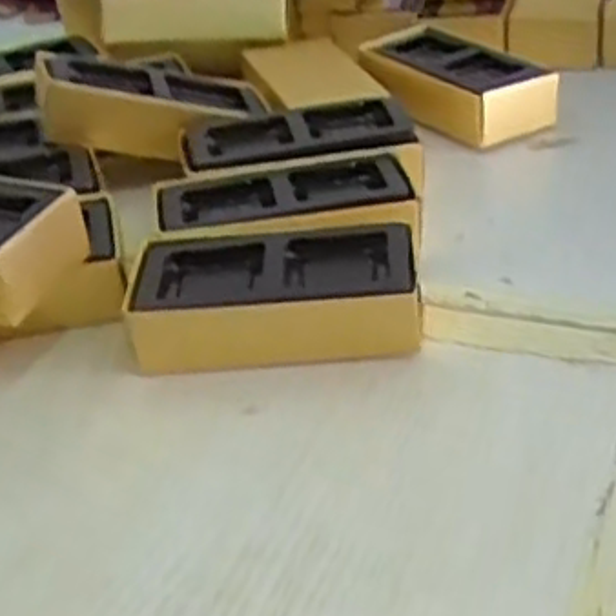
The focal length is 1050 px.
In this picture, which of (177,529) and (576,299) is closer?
(177,529)

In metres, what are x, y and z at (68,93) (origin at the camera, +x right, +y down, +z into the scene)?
(-0.117, -0.104, 0.539)

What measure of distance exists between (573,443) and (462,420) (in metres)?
0.044

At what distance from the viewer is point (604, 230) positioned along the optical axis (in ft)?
1.603

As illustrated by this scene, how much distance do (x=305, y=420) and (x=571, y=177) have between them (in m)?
0.222

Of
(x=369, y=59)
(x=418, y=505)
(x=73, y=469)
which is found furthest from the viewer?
(x=369, y=59)

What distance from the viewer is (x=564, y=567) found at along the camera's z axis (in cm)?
31.9

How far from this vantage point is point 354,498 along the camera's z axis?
1.180ft

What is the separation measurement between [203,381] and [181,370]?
0.035 ft

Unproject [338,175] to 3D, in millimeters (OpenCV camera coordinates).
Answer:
(15, -62, 502)

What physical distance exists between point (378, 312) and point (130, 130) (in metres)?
0.209

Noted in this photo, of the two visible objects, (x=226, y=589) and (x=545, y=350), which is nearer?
(x=226, y=589)

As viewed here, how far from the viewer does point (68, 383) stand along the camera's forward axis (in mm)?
437

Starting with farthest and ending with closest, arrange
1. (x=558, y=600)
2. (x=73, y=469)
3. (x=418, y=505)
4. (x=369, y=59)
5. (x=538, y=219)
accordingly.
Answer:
(x=369, y=59) > (x=538, y=219) > (x=73, y=469) > (x=418, y=505) > (x=558, y=600)

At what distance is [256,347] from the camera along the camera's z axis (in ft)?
1.372

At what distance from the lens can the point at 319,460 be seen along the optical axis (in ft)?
1.239

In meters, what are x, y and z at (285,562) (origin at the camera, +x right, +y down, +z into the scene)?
(-0.008, 0.083, 0.337)

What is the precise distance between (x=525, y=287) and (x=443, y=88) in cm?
16.4

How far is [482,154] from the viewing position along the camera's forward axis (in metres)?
0.571

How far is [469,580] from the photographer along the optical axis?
32.1 cm

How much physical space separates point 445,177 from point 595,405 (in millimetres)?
192

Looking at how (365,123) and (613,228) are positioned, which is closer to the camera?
(613,228)

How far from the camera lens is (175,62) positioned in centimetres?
65.8
